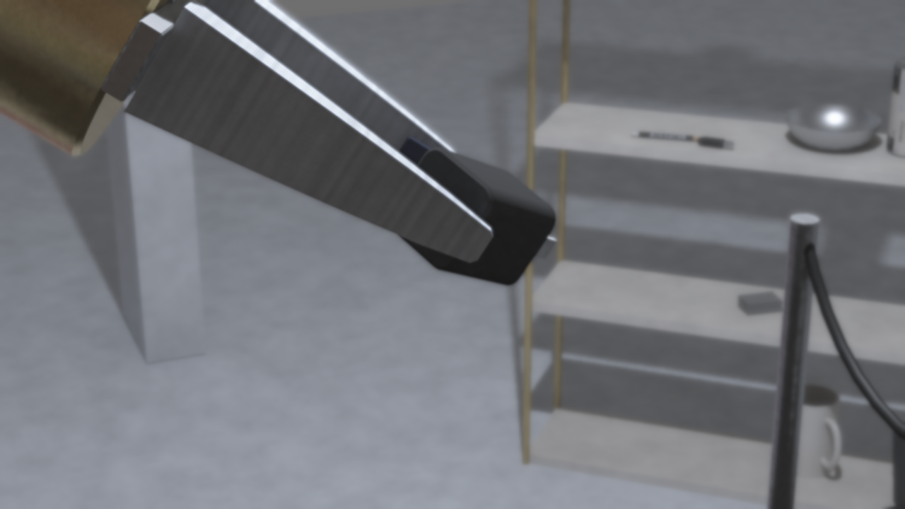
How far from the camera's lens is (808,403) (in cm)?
231.7

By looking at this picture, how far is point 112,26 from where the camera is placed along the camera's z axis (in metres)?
0.37

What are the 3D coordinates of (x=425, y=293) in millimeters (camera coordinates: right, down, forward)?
(-50, 71, 2937)

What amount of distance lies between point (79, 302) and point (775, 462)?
2262 mm

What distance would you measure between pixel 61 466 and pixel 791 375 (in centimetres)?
175.4

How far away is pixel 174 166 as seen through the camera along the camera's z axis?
2560 millimetres

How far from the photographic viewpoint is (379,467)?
2348mm

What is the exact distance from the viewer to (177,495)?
227.6 centimetres

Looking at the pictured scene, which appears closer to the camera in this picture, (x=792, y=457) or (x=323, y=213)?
(x=792, y=457)

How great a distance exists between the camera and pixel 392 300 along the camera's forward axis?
290.5 centimetres

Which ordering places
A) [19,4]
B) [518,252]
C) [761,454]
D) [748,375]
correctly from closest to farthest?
1. [19,4]
2. [518,252]
3. [761,454]
4. [748,375]

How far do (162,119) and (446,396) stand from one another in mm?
2194

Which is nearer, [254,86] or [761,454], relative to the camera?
[254,86]

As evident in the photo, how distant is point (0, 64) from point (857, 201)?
314.4cm

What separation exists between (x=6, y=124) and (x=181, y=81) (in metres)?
3.68

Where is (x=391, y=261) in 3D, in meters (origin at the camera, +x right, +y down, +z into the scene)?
(-0.118, 0.014, 3.076)

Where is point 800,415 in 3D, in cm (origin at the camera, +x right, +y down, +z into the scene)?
(17.3, 8.0, 79.6)

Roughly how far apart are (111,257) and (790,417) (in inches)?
96.61

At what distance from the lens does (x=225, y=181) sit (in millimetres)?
3506

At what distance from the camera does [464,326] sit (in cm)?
280.3

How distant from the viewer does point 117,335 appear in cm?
277.4

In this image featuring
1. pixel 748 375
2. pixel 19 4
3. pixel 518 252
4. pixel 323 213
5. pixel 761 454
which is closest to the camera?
pixel 19 4
